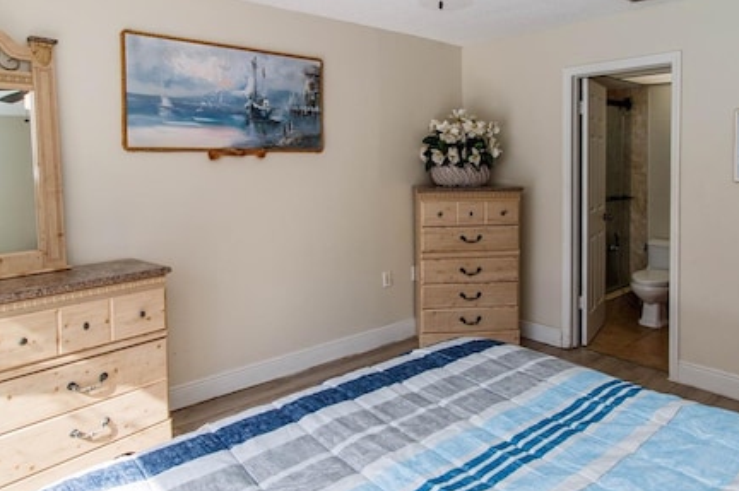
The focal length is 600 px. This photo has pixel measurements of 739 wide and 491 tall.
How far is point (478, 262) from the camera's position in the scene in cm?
423

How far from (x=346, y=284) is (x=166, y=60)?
1.82m

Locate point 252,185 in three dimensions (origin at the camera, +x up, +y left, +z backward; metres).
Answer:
(0.36, 0.70, -3.75)

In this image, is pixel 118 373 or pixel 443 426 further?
pixel 118 373

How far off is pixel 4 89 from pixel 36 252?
2.36ft

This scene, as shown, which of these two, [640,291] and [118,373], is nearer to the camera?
[118,373]

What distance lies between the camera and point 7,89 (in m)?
2.80

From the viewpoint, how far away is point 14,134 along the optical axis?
2819mm

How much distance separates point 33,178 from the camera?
2.87 metres

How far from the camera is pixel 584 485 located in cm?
136

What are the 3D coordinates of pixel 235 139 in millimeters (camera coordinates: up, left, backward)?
(616, 779, -3634)

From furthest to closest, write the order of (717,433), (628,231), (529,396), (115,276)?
(628,231) > (115,276) > (529,396) > (717,433)

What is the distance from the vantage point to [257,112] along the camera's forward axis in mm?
3706

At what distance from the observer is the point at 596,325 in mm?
4722

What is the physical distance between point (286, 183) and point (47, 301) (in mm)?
1720

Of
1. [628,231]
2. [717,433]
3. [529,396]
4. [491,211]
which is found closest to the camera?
[717,433]

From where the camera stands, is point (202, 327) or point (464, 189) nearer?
point (202, 327)

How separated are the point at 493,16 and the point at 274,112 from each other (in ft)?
5.07

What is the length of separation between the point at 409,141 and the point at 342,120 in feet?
2.11

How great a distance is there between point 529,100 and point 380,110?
1.12 metres

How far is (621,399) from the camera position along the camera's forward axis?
72.4 inches

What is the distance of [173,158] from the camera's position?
11.2 ft

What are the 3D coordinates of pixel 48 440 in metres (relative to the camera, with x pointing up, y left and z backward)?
(-0.80, 1.30, -2.50)
